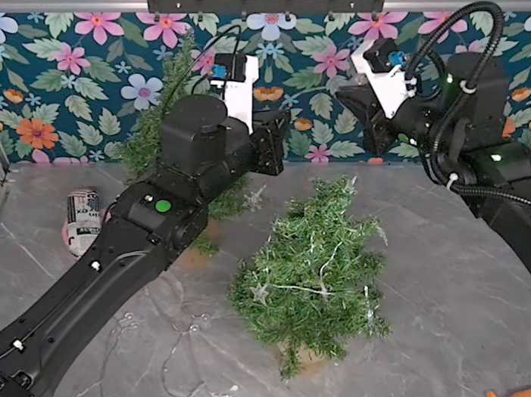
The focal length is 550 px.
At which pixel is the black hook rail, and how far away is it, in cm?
(338, 4), 93.4 cm
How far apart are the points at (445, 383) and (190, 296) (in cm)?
46.2
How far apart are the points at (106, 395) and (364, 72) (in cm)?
64.4
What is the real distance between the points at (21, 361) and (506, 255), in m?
0.942
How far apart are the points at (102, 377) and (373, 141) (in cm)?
58.5
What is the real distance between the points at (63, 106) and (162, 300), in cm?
46.0
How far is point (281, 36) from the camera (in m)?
1.031
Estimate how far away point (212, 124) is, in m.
0.547
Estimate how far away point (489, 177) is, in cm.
57.5
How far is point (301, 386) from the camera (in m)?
0.914
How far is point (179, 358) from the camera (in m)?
0.946
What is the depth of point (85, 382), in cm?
92.1
